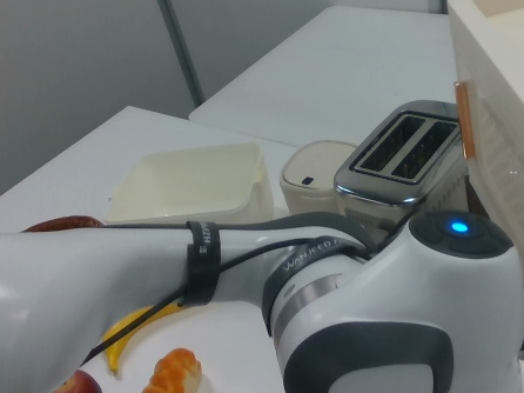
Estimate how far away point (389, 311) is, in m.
0.46
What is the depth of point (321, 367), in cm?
45.4
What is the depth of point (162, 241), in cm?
52.4
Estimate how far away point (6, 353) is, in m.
0.40
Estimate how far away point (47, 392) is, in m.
0.43
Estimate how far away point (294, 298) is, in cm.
49.7
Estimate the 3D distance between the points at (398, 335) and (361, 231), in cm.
13.9
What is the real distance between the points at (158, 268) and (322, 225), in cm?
13.1
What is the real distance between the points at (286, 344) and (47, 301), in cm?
15.6
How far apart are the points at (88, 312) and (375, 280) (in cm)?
18.4
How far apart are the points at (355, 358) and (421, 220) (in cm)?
10.4
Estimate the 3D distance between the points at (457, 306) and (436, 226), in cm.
5.5
